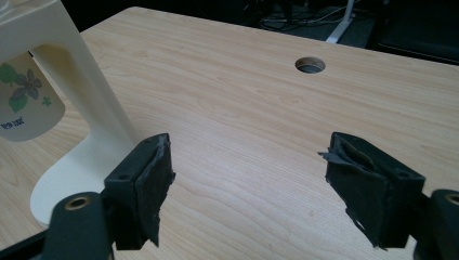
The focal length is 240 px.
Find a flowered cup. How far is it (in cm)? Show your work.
Position in the image: (27, 102)
Endpoints: (32, 59), (32, 138)
Span in pixels = 138 - 59 = 79 px
True span: about 6.5 cm
Depth = focal length * true span / span in pixels = 240 * 6.5 / 79 = 19.7 cm
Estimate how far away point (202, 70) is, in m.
0.418
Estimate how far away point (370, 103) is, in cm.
32.7
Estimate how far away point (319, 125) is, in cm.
30.9
